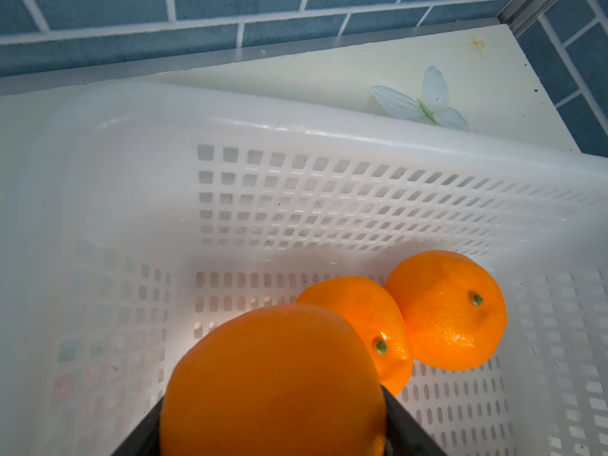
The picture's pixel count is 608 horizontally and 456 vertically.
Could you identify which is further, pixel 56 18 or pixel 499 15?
pixel 499 15

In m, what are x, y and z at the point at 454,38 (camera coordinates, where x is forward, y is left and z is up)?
(0.349, -0.180, 0.215)

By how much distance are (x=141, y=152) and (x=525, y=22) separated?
1.789ft

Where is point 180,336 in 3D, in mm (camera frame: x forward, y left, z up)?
(153, 80, -65)

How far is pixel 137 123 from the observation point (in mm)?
89

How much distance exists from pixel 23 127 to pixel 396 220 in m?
0.268

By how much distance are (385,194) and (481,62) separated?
1.052 ft

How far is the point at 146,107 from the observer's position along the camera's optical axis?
0.088 metres

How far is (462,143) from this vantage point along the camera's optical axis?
0.436 feet

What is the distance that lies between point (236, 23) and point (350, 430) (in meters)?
0.290

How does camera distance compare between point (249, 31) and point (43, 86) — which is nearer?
point (43, 86)

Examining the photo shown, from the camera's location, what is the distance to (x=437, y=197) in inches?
6.10

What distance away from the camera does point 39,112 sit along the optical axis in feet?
0.567

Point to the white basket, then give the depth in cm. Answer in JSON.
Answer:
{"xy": [313, 126], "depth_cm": 10.6}

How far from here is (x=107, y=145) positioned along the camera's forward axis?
87 millimetres

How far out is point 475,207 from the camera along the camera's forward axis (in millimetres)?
170

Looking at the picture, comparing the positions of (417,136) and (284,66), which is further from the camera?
(284,66)

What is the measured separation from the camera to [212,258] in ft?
0.555
